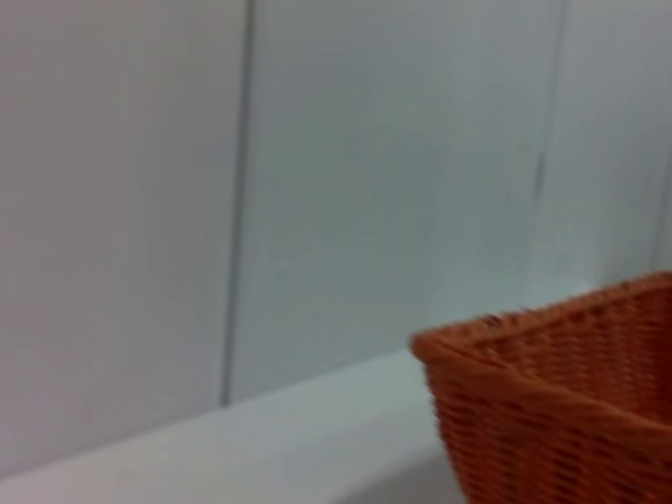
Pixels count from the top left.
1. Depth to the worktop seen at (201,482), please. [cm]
Approx. 46.0 centimeters.
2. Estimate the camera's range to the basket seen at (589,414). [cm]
Approx. 31.9 centimeters.
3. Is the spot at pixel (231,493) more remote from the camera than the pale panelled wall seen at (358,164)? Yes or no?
No.
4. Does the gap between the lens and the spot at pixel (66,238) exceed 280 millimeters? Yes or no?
Yes.
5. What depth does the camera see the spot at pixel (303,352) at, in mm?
Approx. 592 millimeters.
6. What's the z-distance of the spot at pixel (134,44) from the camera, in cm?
Approx. 42.1 centimeters.
